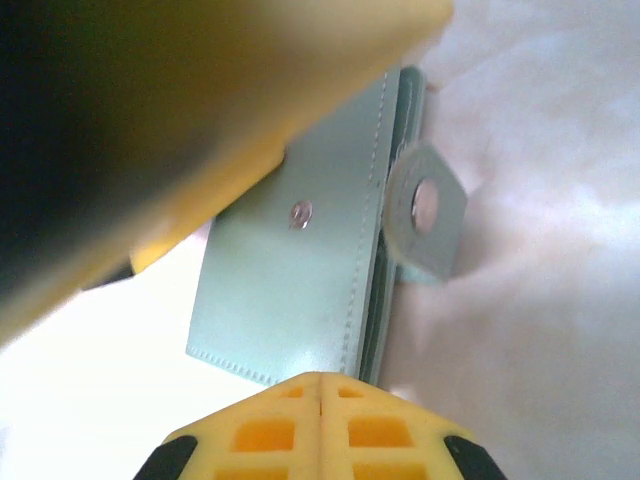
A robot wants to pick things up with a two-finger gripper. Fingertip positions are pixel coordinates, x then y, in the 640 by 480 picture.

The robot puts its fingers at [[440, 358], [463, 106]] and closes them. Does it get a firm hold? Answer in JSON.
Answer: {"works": true}

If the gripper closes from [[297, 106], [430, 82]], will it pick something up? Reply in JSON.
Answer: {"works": false, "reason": "misses"}

